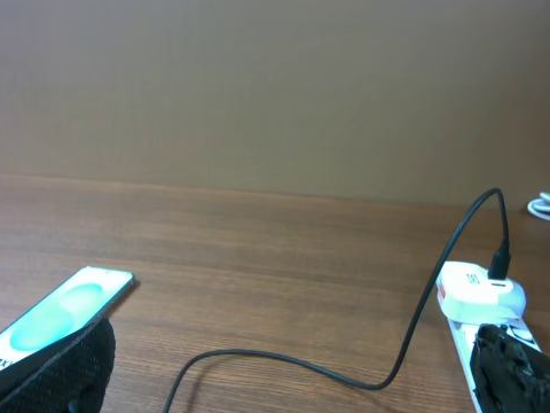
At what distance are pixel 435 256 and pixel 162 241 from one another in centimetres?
36.0

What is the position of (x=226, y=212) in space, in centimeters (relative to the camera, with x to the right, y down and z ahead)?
(-7.5, 1.0, 58.3)

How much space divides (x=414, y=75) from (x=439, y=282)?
1.077 feet

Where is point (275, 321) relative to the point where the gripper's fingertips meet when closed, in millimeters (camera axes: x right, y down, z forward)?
(-4, 78, 270)

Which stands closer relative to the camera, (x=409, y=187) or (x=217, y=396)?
(x=217, y=396)

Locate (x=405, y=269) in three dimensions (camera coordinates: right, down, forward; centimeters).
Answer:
(15.9, 7.6, 44.7)

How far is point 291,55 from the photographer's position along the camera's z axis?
553 millimetres

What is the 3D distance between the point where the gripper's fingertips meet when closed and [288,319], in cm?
28.4

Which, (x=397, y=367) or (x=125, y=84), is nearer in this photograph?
(x=397, y=367)

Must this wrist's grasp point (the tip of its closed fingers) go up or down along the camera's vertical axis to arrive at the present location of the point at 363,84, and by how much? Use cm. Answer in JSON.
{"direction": "up", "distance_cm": 21.9}

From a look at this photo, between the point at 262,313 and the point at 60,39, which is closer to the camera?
the point at 262,313

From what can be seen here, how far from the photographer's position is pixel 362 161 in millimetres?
606

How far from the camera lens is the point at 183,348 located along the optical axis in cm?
33.5

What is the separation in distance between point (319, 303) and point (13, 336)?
283 millimetres

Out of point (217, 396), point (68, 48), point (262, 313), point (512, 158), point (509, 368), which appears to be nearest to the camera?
point (509, 368)

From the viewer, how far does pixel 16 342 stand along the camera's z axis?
33.2 cm

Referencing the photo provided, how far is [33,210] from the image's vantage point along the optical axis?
0.589 metres

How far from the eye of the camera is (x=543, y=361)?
0.070m

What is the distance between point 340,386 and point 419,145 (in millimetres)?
413

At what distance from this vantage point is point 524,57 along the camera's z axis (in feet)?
1.646

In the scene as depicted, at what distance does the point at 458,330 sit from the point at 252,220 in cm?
31.9

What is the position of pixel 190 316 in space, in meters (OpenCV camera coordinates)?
(-0.083, 0.108, 0.373)

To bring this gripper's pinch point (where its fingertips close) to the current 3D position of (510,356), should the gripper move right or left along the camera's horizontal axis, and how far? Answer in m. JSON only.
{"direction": "right", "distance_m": 0.046}

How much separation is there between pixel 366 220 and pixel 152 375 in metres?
0.367

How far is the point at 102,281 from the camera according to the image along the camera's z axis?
41.0cm

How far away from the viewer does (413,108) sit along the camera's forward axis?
21.95 inches

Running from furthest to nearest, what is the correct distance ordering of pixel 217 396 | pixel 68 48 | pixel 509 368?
pixel 68 48 > pixel 217 396 > pixel 509 368
